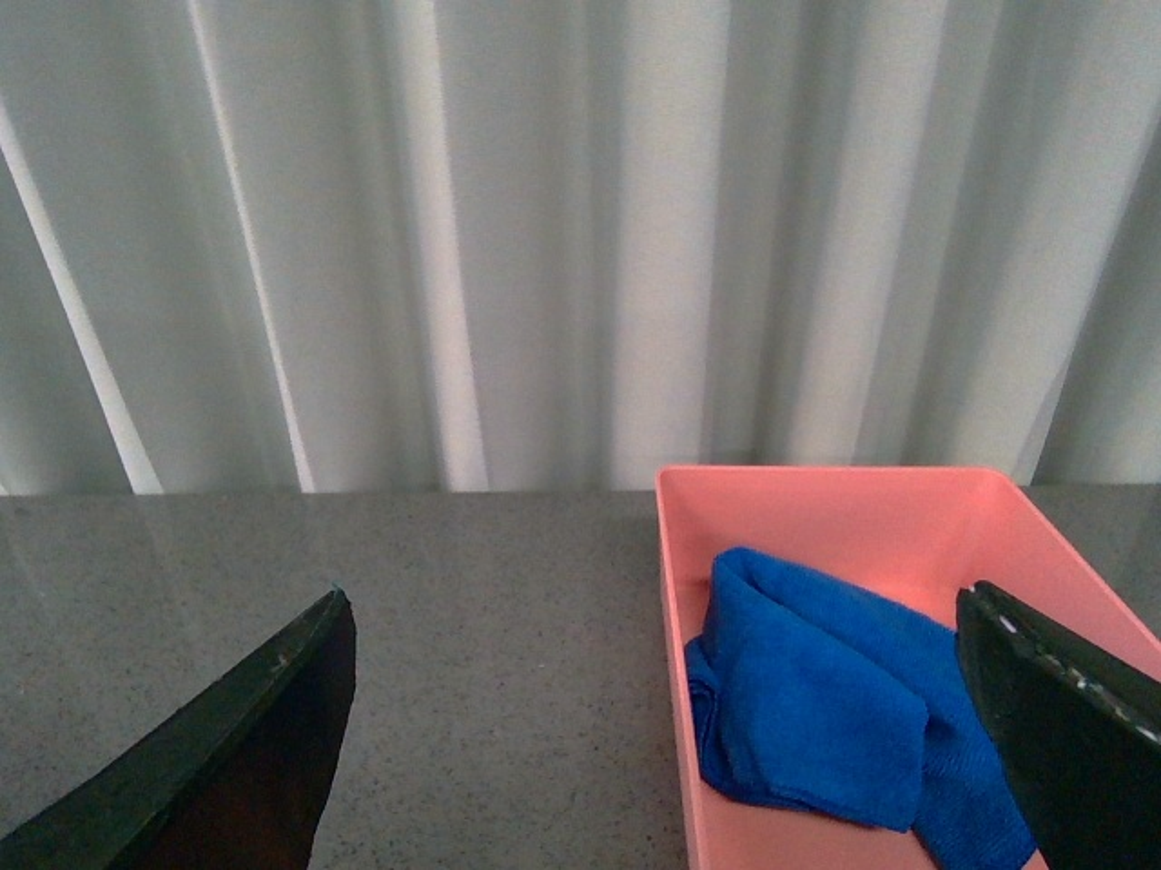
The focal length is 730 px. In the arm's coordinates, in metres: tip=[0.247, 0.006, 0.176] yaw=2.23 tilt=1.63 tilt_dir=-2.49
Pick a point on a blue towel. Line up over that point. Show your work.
Blue towel: at (828, 698)
Where the gripper would land: below the picture
Offset right in the picture ≈ 0.121 m
Offset up in the picture ≈ 0.205 m
Picture right, in the arm's axes = (cos(yaw), sin(yaw)) = (cos(2.23), sin(2.23)) = (-0.612, 0.790)
Picture up, in the arm's axes = (-sin(yaw), cos(yaw)) = (-0.790, -0.612)
Move = offset right × picture right + offset up × picture up = 0.121 × (-0.612, 0.790) + 0.205 × (-0.790, -0.612) = (-0.236, -0.030) m
Target = tip + move = (0.247, 0.006) + (-0.236, -0.030) = (0.011, -0.024) m
Distance to move = √((-0.236)² + (-0.030)²) = 0.238 m
Already lined up (within 0.02 m)? 0.238 ≥ 0.02, so no
